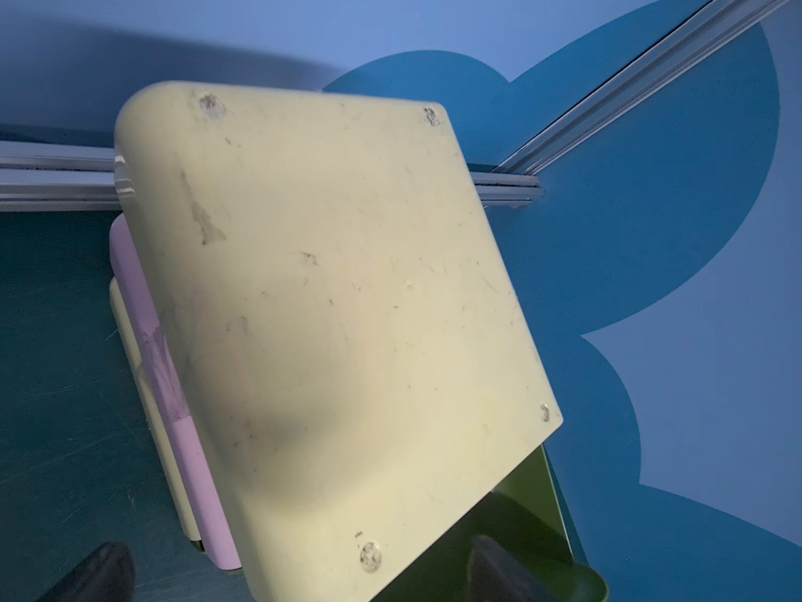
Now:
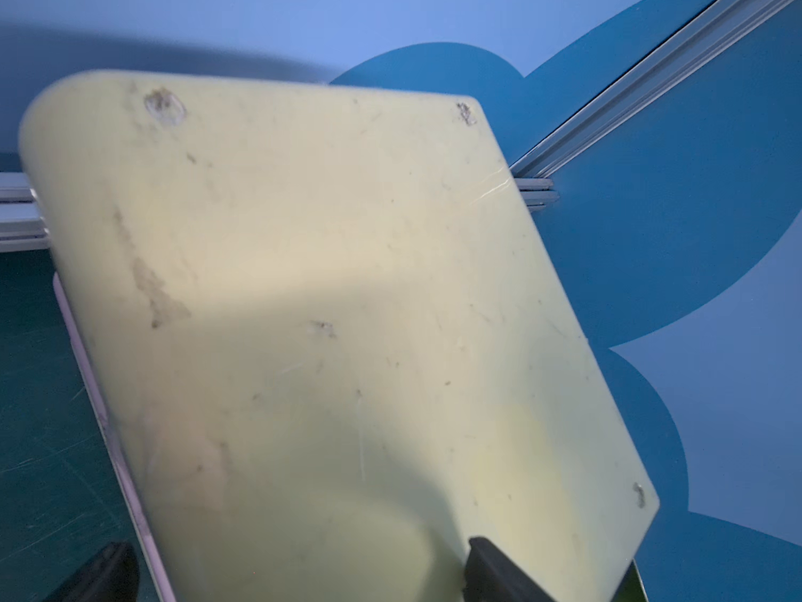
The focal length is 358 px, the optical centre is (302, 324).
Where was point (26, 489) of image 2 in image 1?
[67, 409]
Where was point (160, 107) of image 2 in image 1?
[209, 106]
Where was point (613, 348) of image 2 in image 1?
[583, 335]
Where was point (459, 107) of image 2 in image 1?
[426, 111]
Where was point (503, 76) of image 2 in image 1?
[488, 82]
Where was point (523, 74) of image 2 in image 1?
[509, 80]
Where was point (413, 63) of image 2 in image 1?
[407, 67]
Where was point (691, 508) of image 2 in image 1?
[644, 481]
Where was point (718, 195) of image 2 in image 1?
[681, 198]
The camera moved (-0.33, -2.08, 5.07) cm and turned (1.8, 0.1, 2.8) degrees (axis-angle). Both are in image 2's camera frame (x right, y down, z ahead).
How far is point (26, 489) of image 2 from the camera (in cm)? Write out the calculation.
Match in image 1: (67, 409)
Lens distortion: small, but non-square pixels can throw off triangulation
Depth ≈ 24.5 cm
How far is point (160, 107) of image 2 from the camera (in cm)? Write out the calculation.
Match in image 1: (209, 106)
Lens distortion: small, but non-square pixels can throw off triangulation
Depth ≈ 9.3 cm
